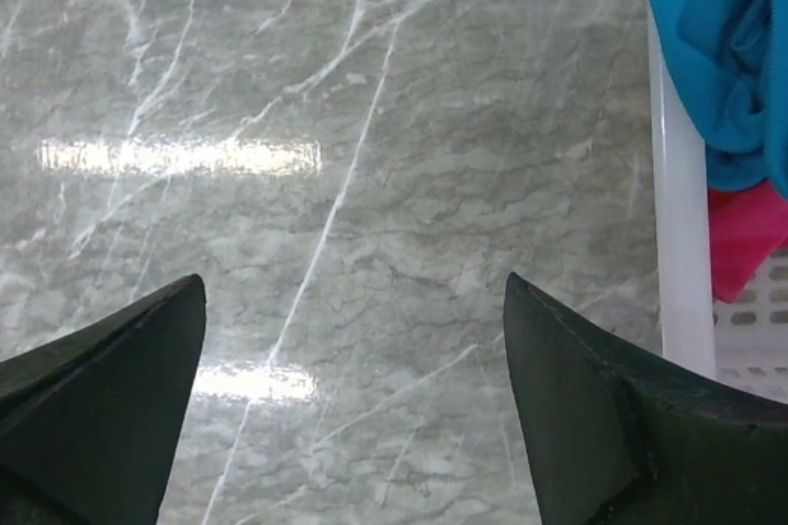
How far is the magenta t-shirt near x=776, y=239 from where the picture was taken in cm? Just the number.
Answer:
18.1
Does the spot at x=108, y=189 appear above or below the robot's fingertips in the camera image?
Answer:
above
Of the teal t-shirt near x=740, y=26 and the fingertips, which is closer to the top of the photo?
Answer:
the teal t-shirt near x=740, y=26
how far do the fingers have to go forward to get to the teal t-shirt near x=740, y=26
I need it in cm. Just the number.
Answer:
5.0
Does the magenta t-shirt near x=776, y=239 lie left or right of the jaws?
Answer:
right
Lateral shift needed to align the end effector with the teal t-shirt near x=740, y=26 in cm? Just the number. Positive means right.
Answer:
+9.6
